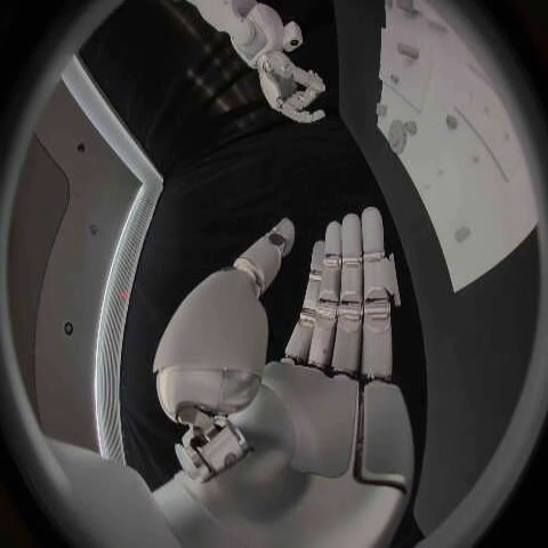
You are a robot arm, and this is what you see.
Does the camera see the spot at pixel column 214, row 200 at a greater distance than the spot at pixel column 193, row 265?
Yes

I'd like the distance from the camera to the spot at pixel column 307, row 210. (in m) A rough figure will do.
I'd say 0.79 m.

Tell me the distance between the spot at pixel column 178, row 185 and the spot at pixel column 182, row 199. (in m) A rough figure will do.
The distance is about 0.25 m.

